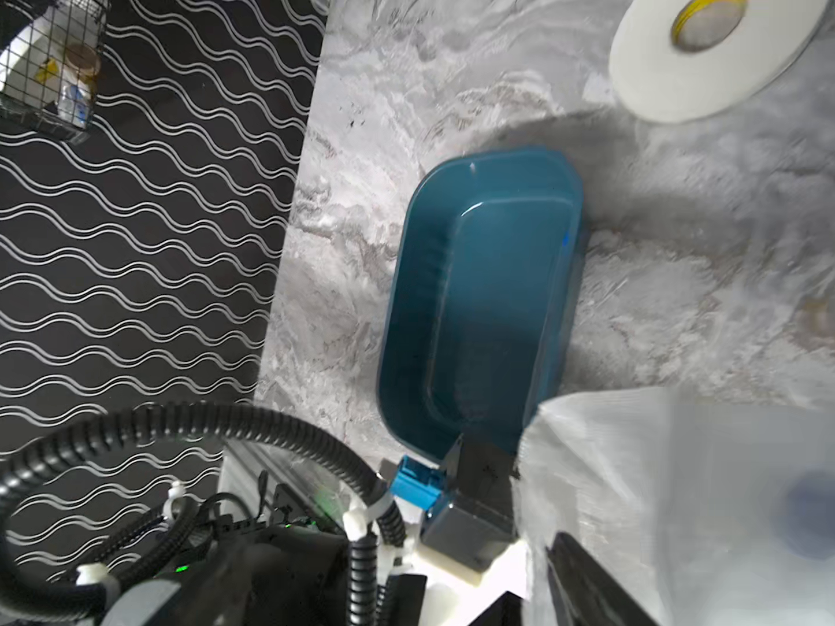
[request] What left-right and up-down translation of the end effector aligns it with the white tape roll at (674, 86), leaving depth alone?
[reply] 19.6 centimetres to the right; 11.5 centimetres up.
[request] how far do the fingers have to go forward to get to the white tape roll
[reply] 26.7 centimetres.
